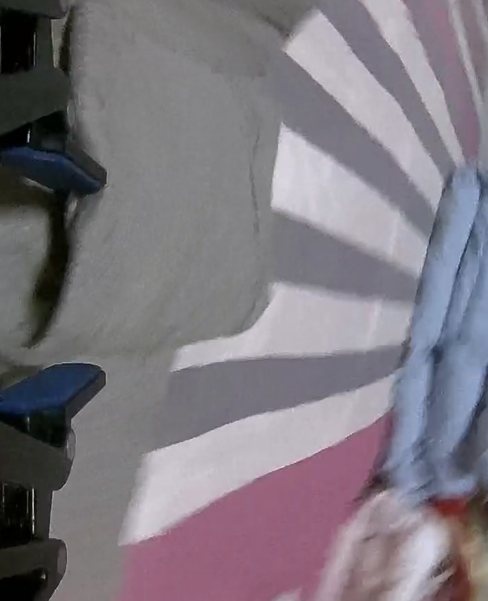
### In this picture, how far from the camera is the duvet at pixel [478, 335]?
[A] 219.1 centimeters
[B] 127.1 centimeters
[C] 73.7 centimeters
C

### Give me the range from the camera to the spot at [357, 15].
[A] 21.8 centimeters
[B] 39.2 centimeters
B

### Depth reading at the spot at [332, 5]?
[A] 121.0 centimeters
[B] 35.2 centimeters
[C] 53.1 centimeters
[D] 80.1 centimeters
B

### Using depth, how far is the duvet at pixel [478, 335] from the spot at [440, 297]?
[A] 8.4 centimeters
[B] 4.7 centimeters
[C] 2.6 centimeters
A

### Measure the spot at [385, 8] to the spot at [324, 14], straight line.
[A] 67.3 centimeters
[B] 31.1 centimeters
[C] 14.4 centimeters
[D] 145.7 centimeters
C

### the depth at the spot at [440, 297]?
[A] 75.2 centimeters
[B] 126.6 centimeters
A

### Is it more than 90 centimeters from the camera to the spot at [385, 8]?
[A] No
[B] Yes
A

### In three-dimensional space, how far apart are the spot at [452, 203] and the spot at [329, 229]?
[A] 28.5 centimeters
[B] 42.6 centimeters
B

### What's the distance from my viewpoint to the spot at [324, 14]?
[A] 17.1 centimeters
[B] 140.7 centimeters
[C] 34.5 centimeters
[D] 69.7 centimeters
C

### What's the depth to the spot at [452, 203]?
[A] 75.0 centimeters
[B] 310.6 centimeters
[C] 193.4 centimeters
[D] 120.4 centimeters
A

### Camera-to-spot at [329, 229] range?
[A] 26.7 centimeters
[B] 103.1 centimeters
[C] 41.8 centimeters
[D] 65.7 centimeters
C

